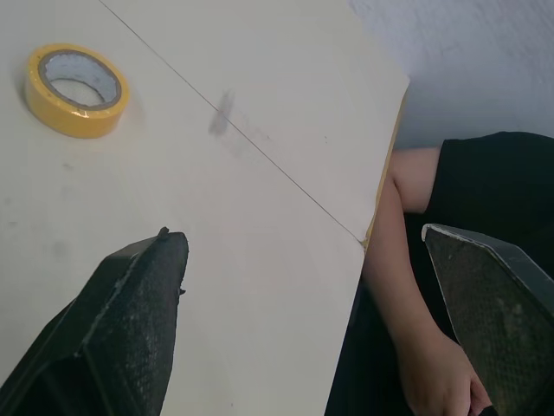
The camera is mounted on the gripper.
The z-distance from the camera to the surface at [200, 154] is 23.0 cm.
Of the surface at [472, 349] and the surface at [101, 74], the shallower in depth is the surface at [472, 349].
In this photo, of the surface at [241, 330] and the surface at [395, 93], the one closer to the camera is the surface at [241, 330].
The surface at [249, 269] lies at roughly 21.1 cm from the camera.
